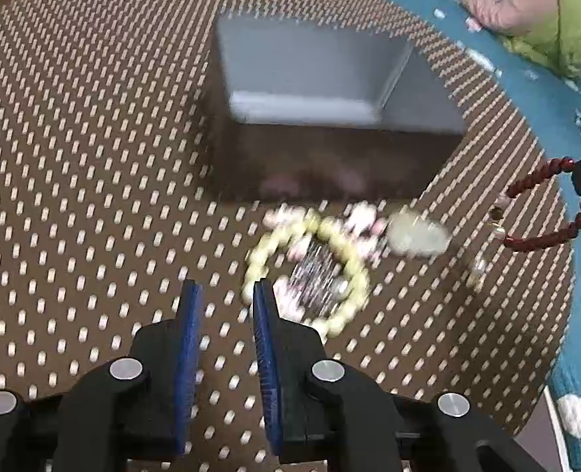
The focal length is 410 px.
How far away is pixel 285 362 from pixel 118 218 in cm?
16.1

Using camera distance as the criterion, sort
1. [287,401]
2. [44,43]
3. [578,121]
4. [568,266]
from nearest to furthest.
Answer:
[287,401] → [44,43] → [568,266] → [578,121]

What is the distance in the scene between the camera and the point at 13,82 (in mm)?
237

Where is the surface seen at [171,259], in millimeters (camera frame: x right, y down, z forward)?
(-62, 13, 210)

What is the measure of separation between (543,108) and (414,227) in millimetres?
1141

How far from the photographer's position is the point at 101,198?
0.21 metres

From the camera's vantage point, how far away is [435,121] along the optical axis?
22.8 cm

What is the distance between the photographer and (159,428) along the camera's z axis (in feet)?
0.21

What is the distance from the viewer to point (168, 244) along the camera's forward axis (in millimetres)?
212

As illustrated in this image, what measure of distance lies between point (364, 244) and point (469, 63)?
32.4cm

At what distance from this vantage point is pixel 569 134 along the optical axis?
1029 millimetres

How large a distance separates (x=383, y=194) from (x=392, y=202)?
12 mm

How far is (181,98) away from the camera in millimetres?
271

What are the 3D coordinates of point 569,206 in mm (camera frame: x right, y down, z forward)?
(670, -47, 817)

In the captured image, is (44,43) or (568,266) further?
(568,266)

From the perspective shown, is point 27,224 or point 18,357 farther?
point 27,224

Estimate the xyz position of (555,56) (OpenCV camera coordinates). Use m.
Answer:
(1.022, -0.618, 1.199)

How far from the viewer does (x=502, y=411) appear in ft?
0.69

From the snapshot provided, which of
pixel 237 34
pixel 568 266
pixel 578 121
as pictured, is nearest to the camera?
pixel 237 34

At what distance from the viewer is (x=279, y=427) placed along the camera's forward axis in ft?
0.23

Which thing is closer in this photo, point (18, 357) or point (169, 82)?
point (18, 357)

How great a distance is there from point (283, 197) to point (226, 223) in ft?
0.12

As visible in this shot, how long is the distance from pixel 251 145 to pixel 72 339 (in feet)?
0.42
